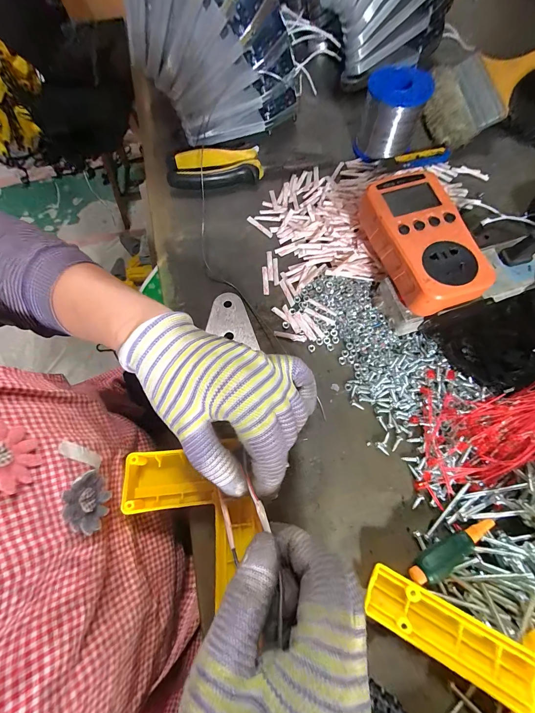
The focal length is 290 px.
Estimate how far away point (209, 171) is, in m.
0.32
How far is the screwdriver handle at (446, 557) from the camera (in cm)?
21.4
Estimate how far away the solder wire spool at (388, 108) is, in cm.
31.7
